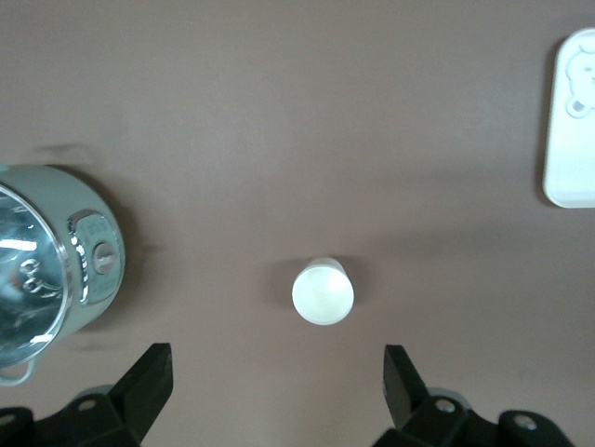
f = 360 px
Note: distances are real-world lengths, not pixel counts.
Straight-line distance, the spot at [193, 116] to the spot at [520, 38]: 44.1 cm.
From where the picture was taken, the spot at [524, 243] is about 50.5 cm away.
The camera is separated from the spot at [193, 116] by 50.2 cm.
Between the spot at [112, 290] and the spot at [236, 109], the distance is 30.4 cm.
